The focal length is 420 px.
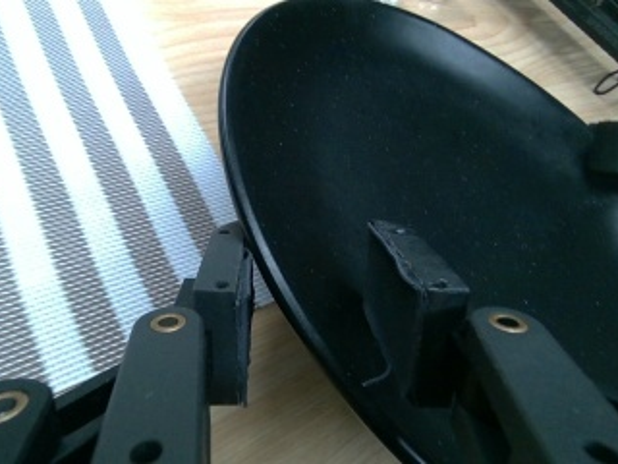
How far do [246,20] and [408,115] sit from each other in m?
0.109

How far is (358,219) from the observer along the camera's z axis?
0.513 feet

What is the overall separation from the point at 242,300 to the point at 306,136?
0.092m

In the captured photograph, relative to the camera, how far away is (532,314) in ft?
0.579

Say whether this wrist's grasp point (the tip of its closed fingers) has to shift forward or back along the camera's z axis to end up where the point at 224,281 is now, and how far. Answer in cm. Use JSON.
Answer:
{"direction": "back", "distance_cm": 3.9}

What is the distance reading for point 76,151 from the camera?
0.148 m

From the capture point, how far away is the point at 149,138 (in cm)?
16.5

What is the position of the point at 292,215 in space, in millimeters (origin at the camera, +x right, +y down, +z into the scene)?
(-5, -5, 123)

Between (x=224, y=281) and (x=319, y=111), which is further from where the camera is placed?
(x=319, y=111)

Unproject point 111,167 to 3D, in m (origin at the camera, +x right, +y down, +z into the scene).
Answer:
(-0.074, -0.024, 0.151)

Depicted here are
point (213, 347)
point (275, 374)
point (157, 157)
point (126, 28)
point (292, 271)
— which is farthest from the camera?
point (126, 28)

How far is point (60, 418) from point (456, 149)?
194mm

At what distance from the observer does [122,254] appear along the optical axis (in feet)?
0.447

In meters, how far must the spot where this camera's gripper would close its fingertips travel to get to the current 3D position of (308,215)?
0.022

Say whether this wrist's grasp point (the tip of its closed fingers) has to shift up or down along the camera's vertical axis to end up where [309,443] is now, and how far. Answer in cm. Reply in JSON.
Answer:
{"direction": "down", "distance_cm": 6.0}

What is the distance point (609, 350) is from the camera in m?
0.181

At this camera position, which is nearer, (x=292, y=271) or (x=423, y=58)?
(x=292, y=271)

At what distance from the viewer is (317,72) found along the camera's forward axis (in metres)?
0.173

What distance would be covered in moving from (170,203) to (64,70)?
0.248 feet

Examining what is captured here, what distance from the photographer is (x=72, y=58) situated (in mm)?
169

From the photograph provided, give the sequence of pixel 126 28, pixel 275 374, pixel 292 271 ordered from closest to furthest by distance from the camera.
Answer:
pixel 292 271 < pixel 275 374 < pixel 126 28

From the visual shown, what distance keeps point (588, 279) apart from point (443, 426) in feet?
0.457

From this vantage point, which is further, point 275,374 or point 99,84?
point 99,84

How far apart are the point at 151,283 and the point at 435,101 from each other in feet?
0.519

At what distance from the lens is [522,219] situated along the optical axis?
7.99 inches

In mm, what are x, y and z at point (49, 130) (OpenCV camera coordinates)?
(-97, -38, 148)

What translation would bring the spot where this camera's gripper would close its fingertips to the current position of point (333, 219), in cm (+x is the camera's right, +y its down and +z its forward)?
(0.8, -1.2, 3.0)
